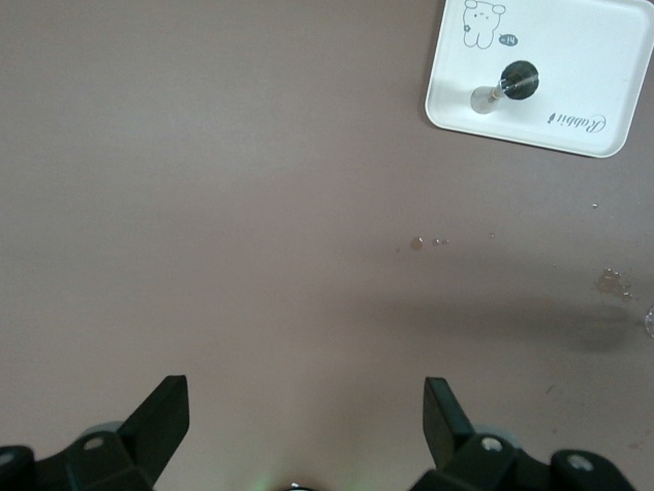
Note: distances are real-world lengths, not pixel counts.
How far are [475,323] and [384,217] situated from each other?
230 mm

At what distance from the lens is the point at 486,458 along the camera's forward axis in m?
0.099

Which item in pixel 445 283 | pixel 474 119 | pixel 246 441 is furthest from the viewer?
pixel 246 441

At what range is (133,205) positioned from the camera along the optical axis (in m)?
0.622

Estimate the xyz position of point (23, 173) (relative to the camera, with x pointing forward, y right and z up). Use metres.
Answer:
(0.615, -0.466, 0.111)

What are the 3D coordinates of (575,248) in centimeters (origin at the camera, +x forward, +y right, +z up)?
(62.9, 39.6, -0.5)

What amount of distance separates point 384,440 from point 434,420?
615 mm

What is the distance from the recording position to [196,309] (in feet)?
2.122

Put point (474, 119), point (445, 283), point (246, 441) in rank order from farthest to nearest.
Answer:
point (246, 441), point (445, 283), point (474, 119)

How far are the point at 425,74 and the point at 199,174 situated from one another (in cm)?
36.9

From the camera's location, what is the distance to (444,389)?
138 mm

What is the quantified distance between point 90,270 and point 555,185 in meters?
0.743

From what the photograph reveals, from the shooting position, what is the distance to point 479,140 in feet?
1.985

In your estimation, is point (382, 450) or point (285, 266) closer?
point (285, 266)

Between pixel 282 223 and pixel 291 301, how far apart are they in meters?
0.125

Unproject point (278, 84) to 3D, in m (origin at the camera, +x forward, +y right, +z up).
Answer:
(0.594, -0.072, 0.238)

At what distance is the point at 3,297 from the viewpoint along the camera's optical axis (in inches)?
25.35

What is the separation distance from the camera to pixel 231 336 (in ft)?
2.144

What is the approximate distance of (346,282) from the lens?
2.097 feet

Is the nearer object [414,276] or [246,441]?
[414,276]

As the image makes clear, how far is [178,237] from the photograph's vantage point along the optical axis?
0.629m

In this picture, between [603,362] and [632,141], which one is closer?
[632,141]

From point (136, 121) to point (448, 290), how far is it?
54.8 centimetres
